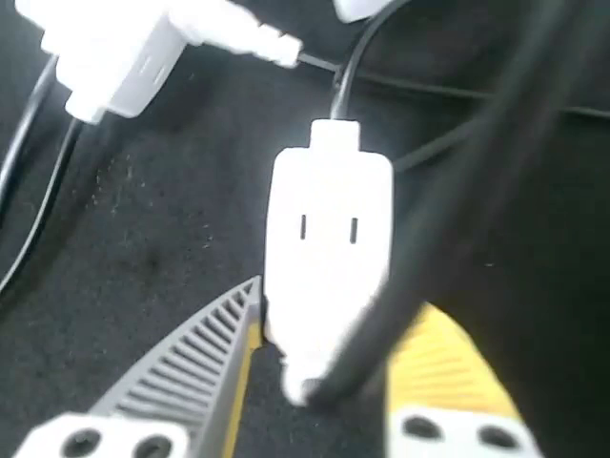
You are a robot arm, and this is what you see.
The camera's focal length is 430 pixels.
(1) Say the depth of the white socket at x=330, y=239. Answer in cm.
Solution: 11.1 centimeters.
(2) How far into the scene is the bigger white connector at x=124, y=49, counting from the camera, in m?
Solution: Maybe 0.129 meters.
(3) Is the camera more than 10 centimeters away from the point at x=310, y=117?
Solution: yes
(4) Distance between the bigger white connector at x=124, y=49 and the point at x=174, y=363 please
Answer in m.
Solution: Close to 0.092 meters.
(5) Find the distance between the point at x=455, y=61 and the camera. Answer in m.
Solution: Around 0.145 meters.
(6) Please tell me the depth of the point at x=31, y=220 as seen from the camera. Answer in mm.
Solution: The camera is 157 millimeters from the point at x=31, y=220.
